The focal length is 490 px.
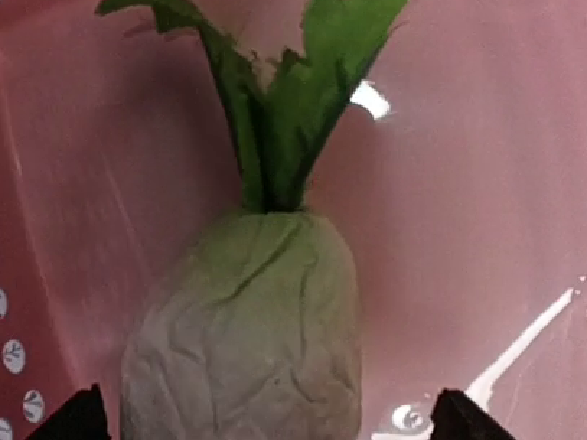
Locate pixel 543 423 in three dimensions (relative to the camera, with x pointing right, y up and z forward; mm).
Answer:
(76, -64, 130)

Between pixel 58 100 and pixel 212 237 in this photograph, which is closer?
pixel 212 237

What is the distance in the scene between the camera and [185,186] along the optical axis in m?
0.121

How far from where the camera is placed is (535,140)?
11.6cm

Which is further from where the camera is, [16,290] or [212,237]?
[16,290]

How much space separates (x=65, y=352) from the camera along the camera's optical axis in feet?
0.426

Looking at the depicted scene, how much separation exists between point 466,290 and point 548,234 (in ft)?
0.089

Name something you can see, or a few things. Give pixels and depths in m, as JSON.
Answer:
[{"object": "white radish", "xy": [244, 364], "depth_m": 0.082}]

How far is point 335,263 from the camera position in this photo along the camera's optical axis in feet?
0.307

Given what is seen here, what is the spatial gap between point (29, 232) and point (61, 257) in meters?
0.012

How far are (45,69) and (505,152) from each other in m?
0.123

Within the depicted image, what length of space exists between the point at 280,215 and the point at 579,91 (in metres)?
0.087

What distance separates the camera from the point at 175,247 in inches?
4.87

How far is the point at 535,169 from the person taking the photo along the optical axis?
11.7cm

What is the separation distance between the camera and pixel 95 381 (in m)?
0.132

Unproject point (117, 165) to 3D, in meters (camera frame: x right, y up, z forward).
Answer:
(-0.045, 0.014, 0.120)

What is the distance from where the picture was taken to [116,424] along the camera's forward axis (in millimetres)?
134
